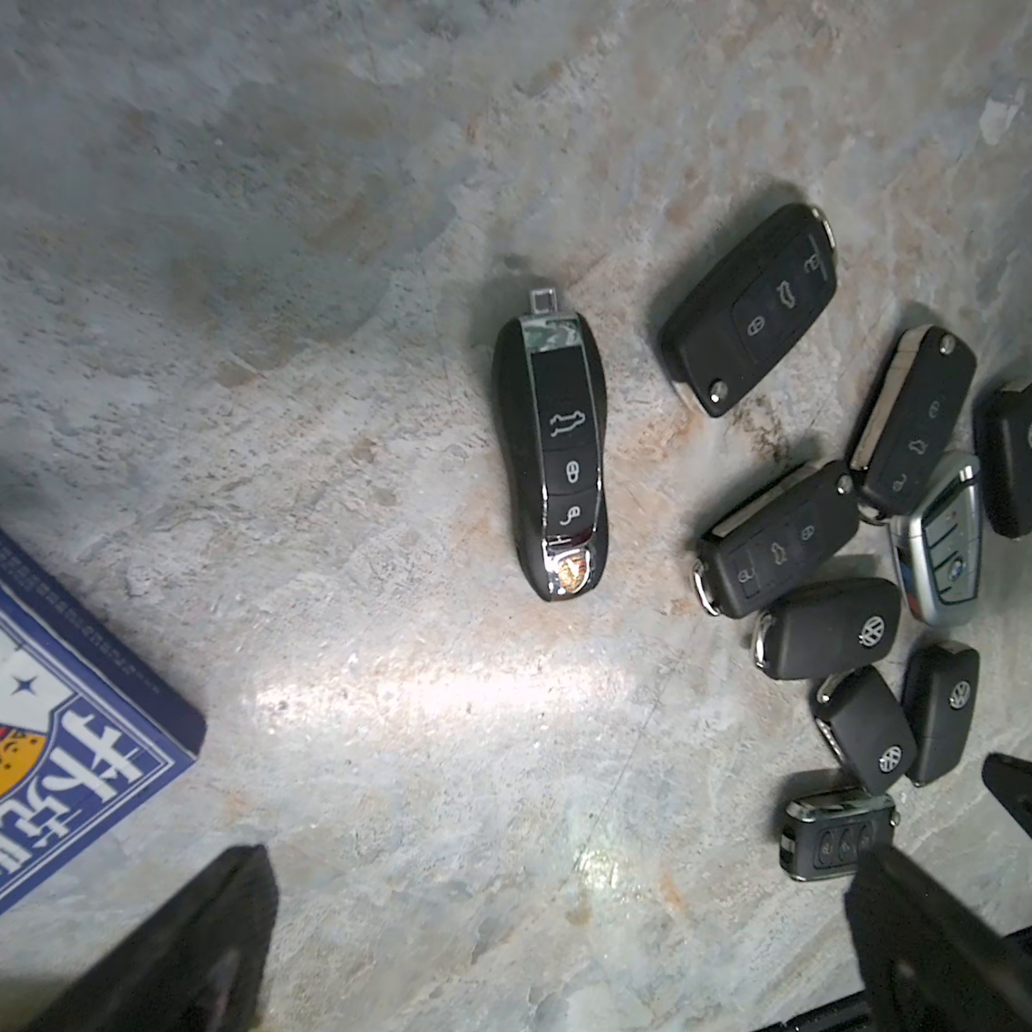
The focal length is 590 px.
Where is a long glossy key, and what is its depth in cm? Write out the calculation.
Position in the image: (555, 459)
Opposite edges: (501, 447), (604, 442)
Apparent size = √((604 − 501)² + (447 − 442)²) = 103 px
Real size ≈ 2.8 cm
Depth = focal length × real size ÷ apparent size = 590 × 2.8 ÷ 103 = 16.0 cm
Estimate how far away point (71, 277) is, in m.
0.13
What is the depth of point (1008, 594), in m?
0.29
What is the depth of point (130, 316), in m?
0.13
